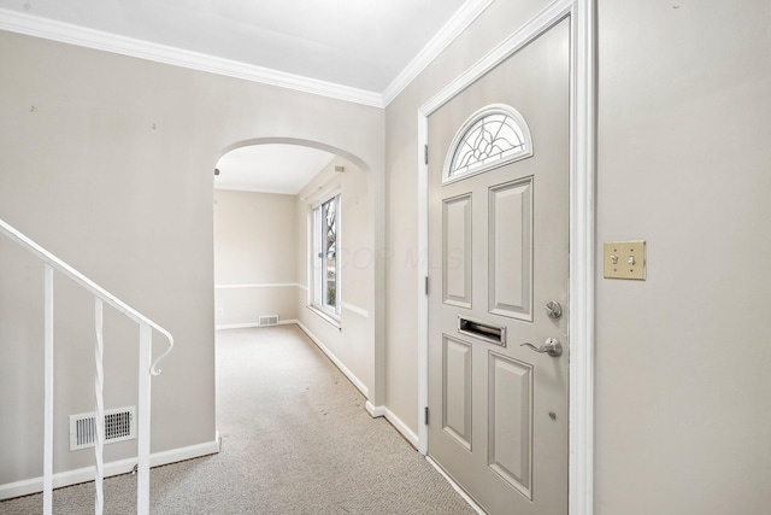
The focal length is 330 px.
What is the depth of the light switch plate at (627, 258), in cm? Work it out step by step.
Edges: (603, 260), (646, 260)
Real size ≈ 13.4 cm
Apparent size = 646 − 603 = 43 px
Distance = focal length × real size ÷ apparent size = 330 × 13.4 ÷ 43 = 102.8 cm
